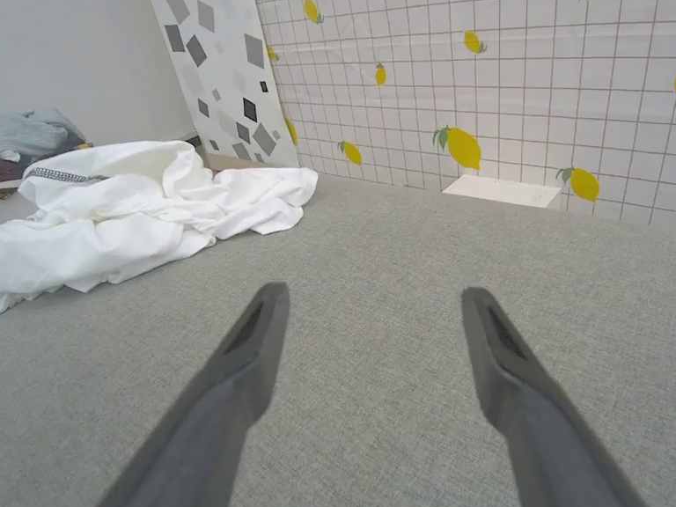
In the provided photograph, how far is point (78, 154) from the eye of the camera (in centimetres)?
39.0

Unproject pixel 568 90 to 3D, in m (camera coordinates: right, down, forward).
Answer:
(0.405, -0.288, 0.741)

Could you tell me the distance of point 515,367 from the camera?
8.1 centimetres

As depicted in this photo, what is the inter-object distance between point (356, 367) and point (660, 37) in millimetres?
718

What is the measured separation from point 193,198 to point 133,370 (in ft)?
0.588

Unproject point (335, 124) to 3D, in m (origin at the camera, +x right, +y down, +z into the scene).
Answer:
(-0.004, -0.347, 1.170)

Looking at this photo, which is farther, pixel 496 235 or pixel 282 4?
pixel 282 4

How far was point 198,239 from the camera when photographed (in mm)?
402

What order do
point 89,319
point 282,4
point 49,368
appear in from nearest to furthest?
point 49,368 < point 89,319 < point 282,4

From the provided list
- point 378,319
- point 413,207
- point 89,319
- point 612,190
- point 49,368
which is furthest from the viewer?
point 612,190

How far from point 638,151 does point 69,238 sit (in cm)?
83.1

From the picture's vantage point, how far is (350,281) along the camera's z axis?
317mm

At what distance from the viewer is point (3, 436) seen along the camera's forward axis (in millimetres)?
272

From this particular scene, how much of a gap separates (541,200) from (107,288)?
732mm

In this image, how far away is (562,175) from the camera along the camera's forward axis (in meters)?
0.826

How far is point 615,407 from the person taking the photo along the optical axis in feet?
0.627

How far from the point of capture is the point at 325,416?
0.222 meters

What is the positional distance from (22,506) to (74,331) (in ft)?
0.472

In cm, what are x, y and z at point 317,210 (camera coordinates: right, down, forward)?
(-2.0, -4.3, 44.1)

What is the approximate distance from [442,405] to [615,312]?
0.121 meters

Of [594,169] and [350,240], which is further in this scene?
[594,169]

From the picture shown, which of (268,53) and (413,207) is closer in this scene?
(413,207)

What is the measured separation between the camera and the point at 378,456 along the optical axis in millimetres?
197
